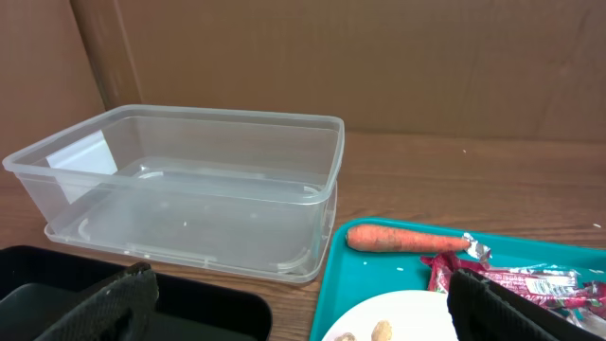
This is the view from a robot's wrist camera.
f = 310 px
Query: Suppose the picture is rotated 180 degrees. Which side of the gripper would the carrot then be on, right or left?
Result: Left
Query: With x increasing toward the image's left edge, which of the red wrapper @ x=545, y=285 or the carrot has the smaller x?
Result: The red wrapper
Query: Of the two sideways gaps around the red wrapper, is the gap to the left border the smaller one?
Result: No
